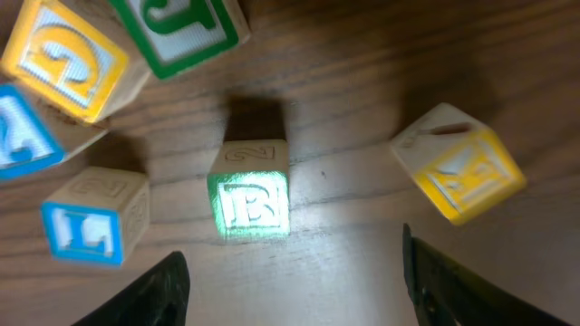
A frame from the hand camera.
After the wrist spins the camera half a turn around its viewing axis, where would the green-faced block seen at (248, 175) be relative to the yellow block seen at (61, 58): left or right?
=> Left
Compared with panning right, does panning the camera left carry more or less chance of the yellow block seen at (61, 58) blocking the middle of the view?
=> More
Starting a slow downward pan at the top of the picture, which would a viewer see before the other: the green-faced block seen at (248, 175) or the yellow block seen at (61, 58)?
=> The yellow block
